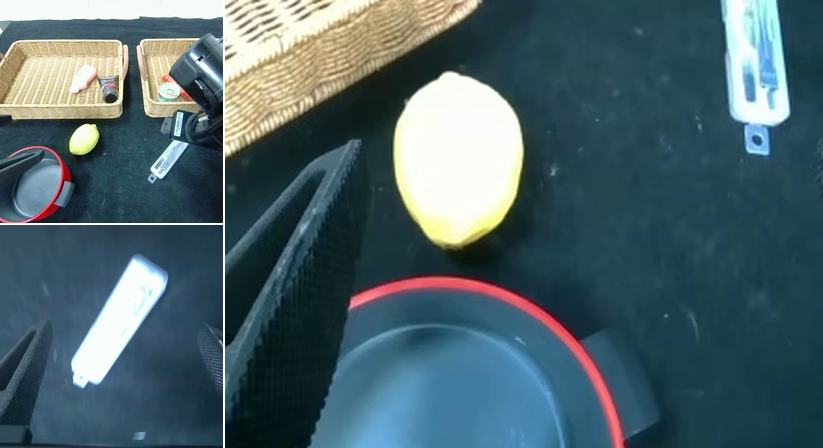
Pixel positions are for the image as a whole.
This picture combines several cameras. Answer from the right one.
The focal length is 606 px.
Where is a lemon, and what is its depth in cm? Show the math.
Position in the image: (458, 161)
Edge pixels: (458, 75), (458, 247)
Size in pixels = 247 - 75 = 172 px
Actual size: about 8.4 cm
Depth = focal length * actual size / size in pixels = 606 * 8.4 / 172 = 29.6 cm
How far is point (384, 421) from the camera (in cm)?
28.0
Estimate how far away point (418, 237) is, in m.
0.32
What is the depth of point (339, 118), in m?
0.33
